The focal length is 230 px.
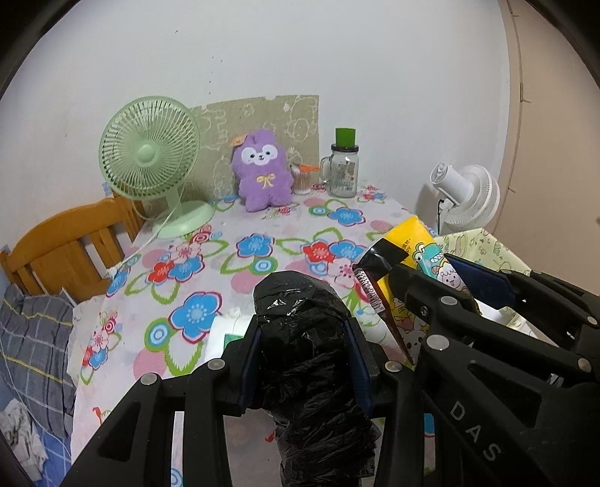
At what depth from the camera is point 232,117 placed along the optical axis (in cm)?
51.7

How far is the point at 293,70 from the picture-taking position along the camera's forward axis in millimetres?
473

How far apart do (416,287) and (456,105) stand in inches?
39.62

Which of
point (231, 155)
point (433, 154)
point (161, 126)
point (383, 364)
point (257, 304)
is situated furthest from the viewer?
point (433, 154)

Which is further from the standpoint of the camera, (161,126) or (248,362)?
(161,126)

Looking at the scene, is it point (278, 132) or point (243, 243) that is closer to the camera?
point (243, 243)

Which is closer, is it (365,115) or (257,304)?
(257,304)

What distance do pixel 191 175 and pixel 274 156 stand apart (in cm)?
25.6

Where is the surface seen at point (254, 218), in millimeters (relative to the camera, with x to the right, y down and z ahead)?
(-113, -101, 524)

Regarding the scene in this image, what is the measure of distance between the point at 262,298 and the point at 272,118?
0.61 m

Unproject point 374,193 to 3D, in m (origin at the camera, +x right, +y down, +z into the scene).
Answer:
(0.210, -0.200, 0.631)

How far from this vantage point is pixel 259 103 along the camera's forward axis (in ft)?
1.68

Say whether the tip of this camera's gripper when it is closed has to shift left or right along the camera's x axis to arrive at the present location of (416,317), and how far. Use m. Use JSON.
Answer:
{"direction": "right", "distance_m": 0.064}

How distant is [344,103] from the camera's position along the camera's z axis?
56.8 cm

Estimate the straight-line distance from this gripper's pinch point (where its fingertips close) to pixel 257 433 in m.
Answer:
0.15

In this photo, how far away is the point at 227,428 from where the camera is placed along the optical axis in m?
0.18

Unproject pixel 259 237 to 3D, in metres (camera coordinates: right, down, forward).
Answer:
(-0.086, -0.049, 0.453)

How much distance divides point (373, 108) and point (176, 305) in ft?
2.46

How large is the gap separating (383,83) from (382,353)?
2.600 feet

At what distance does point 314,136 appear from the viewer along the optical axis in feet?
2.02

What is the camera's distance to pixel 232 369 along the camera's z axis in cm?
7.6

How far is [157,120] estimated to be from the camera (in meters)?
0.30

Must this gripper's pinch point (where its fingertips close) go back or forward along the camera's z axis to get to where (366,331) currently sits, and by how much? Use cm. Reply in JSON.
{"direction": "forward", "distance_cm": 14.6}

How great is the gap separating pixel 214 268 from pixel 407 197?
0.78 m

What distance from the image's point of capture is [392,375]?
69mm

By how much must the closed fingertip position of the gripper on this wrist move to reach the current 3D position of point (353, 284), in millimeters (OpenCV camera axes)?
(77, 0, 214)

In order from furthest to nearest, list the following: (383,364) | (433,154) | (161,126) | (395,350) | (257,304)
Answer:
(433,154) → (161,126) → (395,350) → (257,304) → (383,364)
